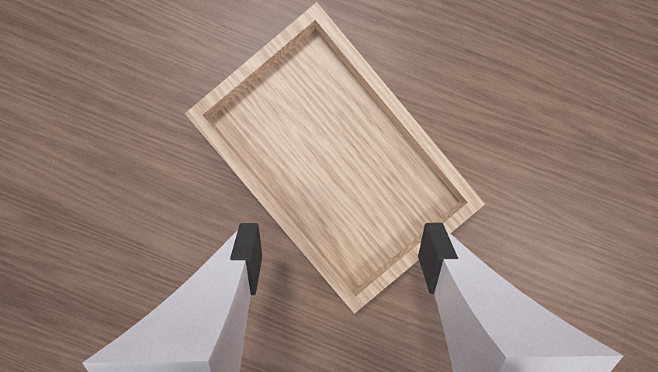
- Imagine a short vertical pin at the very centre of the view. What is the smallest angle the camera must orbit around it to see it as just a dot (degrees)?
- approximately 1 deg
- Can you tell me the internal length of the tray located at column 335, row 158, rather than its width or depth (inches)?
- approximately 5.0 inches
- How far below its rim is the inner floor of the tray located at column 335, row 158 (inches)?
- approximately 0.5 inches
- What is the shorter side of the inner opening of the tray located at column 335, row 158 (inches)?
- approximately 3.1 inches
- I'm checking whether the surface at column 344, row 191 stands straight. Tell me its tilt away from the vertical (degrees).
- approximately 90 deg
